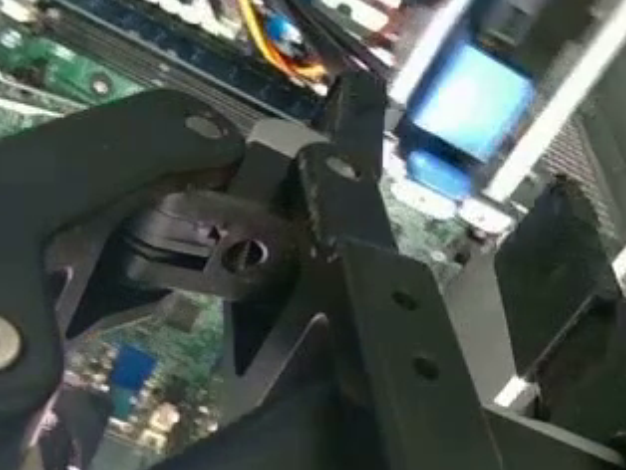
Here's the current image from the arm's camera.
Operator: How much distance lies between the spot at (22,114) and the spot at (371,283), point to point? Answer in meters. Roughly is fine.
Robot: They're about 0.34m apart.
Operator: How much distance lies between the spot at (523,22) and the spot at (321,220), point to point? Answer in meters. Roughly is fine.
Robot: They're about 0.12m apart.
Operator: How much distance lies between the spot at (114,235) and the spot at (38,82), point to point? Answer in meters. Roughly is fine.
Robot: They're about 0.30m apart.
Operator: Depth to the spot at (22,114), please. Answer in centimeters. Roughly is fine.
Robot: It's about 39cm away.
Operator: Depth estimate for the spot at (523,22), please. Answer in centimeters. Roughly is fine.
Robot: That's 20cm.
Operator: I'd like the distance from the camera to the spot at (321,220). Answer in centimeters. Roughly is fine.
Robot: Roughly 10cm from the viewpoint.
